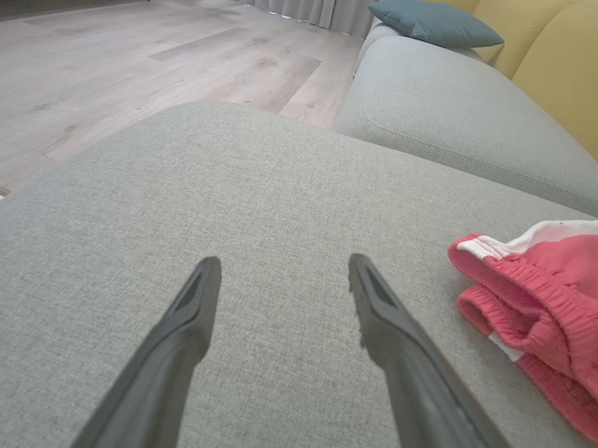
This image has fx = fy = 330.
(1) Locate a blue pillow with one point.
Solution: [433, 21]
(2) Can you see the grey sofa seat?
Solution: yep
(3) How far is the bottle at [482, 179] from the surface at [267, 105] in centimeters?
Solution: No bottle in view, so I can't say.
